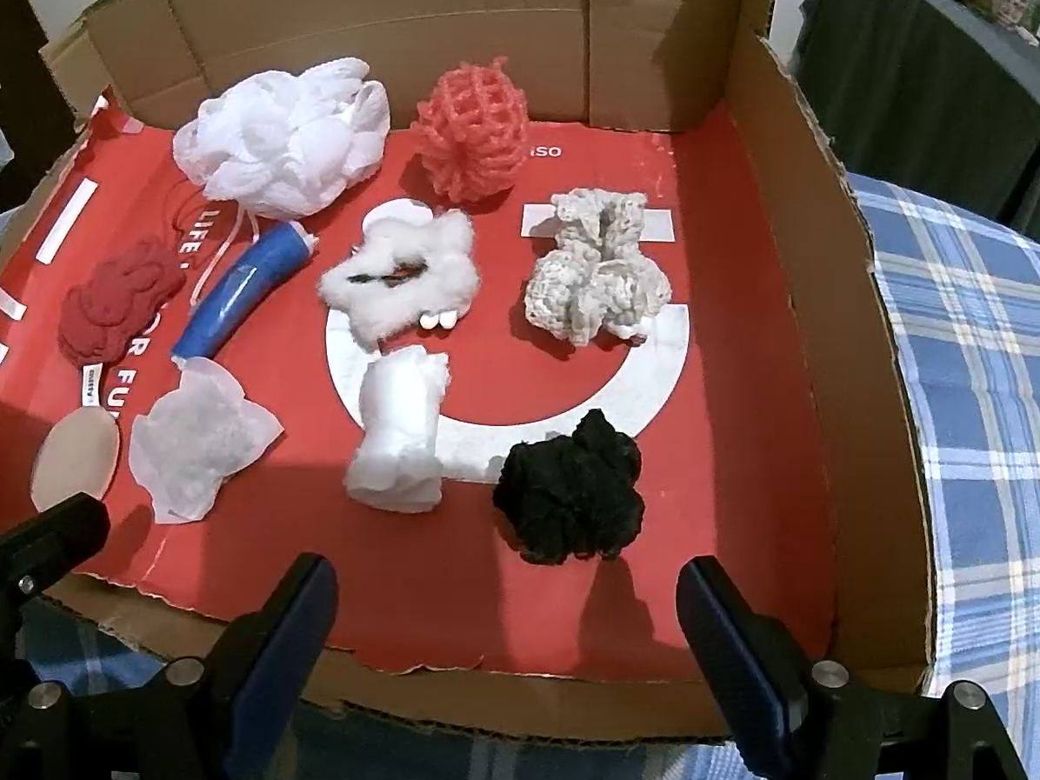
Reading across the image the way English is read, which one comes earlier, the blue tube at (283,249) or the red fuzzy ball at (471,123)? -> The blue tube.
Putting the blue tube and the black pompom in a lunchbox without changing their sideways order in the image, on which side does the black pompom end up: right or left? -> Right.
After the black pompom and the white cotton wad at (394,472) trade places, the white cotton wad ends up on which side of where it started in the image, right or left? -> Right.
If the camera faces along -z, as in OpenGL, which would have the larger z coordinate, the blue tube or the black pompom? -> The black pompom.
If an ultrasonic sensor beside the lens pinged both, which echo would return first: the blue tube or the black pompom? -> The black pompom.
